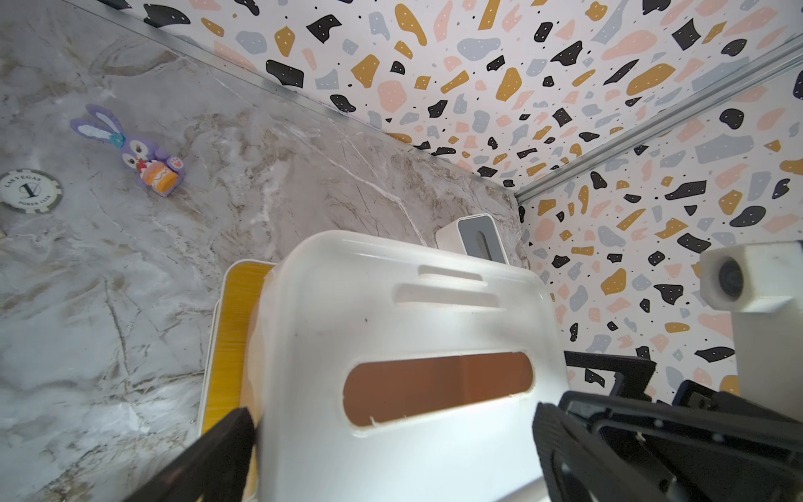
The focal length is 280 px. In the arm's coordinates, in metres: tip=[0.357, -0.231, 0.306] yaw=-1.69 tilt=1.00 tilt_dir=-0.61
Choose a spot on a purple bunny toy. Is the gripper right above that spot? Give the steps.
Purple bunny toy: at (139, 151)
Going straight down, the gripper lands at: (243, 391)
Offset right in the picture ≈ -0.143 m
Offset up in the picture ≈ 0.223 m
Picture right, in the arm's axes = (cos(yaw), sin(yaw)) = (cos(-1.69), sin(-1.69)) = (-0.119, -0.993)
Picture up, in the arm's axes = (-sin(yaw), cos(yaw)) = (0.993, -0.119)
Move = offset right * picture right + offset up * picture up = -0.143 * (-0.119, -0.993) + 0.223 * (0.993, -0.119) = (0.238, 0.115) m
Goal = tip + move = (0.357, -0.231) + (0.238, 0.115) = (0.595, -0.116) m
Distance to move = sqrt(0.238^2 + 0.115^2) = 0.264 m
Lined up (within 0.02 m)? 0.264 >= 0.02, so no
